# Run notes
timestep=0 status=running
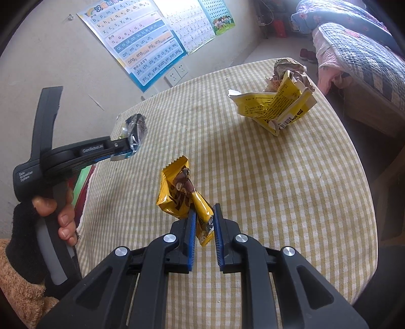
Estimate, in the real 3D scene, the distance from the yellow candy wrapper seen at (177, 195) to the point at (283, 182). about 4.5 inches
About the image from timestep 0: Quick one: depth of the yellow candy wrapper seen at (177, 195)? about 4.3 inches
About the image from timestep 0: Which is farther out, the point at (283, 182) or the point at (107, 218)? the point at (107, 218)
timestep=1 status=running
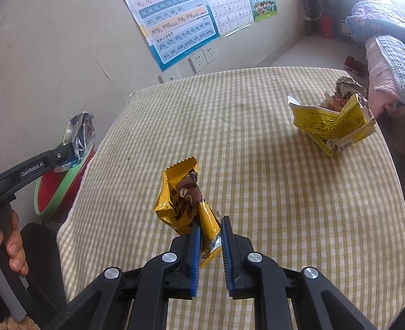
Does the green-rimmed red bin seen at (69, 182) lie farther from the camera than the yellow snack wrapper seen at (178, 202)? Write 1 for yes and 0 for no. 1
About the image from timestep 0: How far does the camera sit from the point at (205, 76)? about 13.4 inches
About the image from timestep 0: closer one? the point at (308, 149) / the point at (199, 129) the point at (308, 149)
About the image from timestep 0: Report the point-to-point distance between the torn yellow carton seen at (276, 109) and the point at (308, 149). about 2.4 inches
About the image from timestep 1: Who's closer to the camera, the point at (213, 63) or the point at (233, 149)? the point at (233, 149)
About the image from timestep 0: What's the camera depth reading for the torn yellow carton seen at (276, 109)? about 6.1 inches
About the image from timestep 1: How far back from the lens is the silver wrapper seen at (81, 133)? about 7.6 inches
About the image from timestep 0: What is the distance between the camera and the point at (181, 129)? about 10.6 inches
